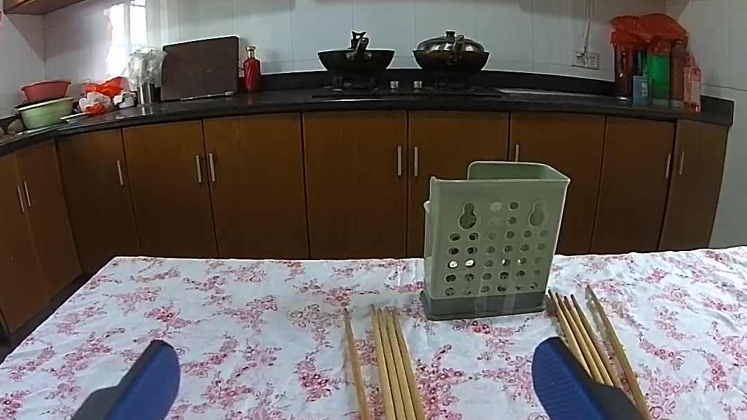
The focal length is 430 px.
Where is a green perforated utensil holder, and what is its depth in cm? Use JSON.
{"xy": [492, 249], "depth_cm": 38.1}
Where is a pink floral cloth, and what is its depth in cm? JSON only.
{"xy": [235, 399], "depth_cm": 30.0}
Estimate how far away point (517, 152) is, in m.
1.472
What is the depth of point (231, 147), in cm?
150.0
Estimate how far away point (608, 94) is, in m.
1.869
